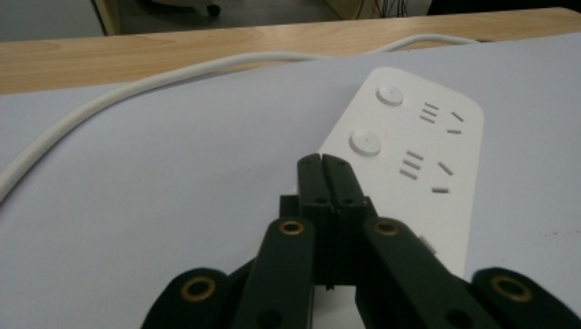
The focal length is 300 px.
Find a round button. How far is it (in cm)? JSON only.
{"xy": [363, 140], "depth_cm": 13.4}
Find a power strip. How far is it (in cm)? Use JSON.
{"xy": [406, 135], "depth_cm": 14.3}
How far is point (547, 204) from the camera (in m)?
0.17
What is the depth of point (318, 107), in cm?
19.5
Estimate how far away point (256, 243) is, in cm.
13.2
